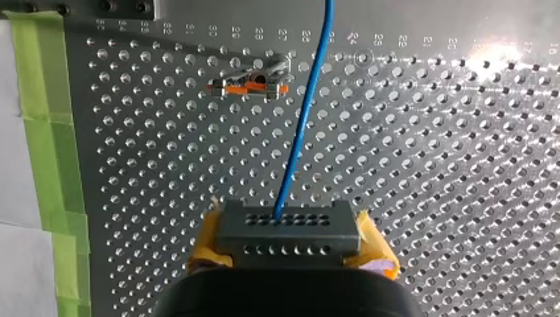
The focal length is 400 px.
Operator: Depth reading at the spot at (391, 211)? I need it in centimetres.
Robot: ~38 cm.
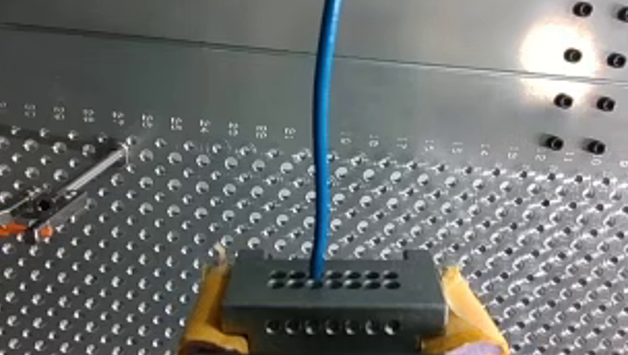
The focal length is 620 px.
Operator: Depth reading at the spot at (333, 124)? I need it in centimetres.
Robot: ~44 cm.
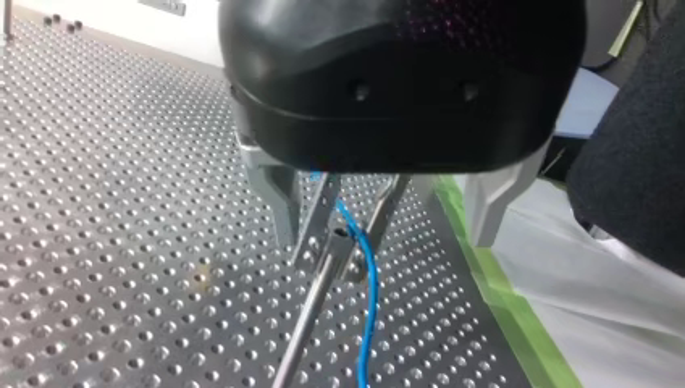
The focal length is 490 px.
Operator: Depth reading at the spot at (270, 243)? I need it in centimetres.
Robot: ~40 cm.
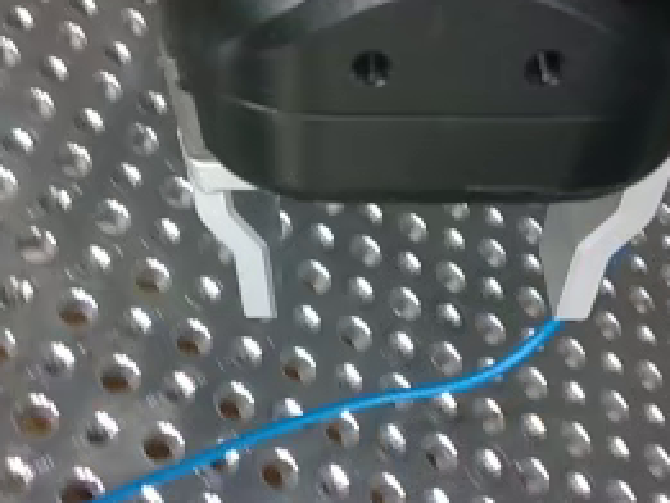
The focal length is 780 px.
Operator: Depth reading at the spot at (270, 386)? I need it in centimetres.
Robot: ~20 cm.
